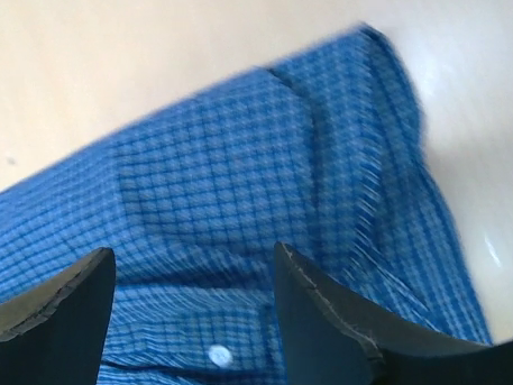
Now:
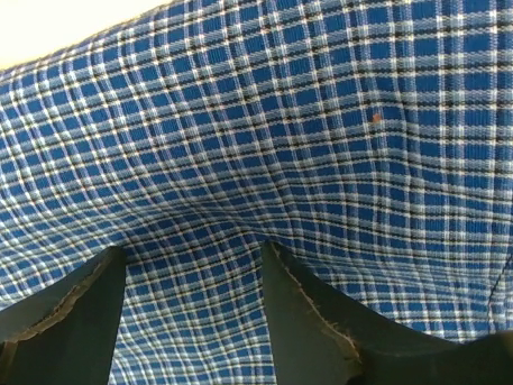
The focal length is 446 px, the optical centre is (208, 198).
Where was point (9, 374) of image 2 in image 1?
on the gripper
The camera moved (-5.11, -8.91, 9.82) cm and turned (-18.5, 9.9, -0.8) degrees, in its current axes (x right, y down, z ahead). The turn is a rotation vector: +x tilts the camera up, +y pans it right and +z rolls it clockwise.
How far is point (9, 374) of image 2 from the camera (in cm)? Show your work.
In image 1: it moves with the camera, so can't triangulate
Depth ~ 6.1 cm
